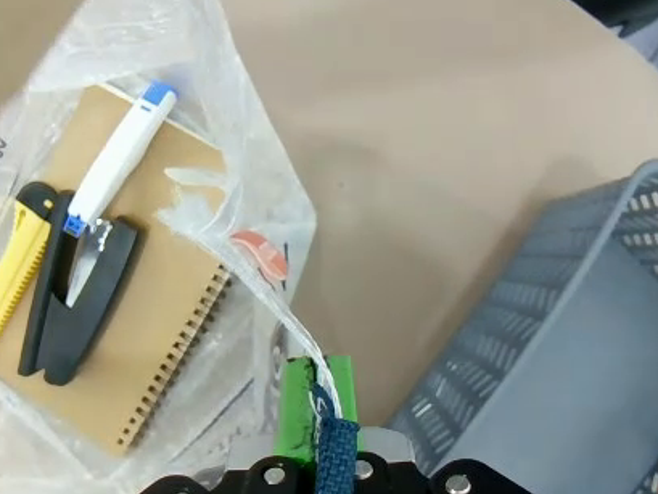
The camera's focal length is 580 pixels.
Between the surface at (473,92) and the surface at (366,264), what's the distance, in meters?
0.139 metres

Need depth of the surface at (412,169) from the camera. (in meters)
0.381 metres

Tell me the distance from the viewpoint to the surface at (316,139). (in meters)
0.375 metres

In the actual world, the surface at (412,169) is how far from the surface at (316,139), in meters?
0.066 metres

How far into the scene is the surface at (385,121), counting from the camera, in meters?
0.379 metres

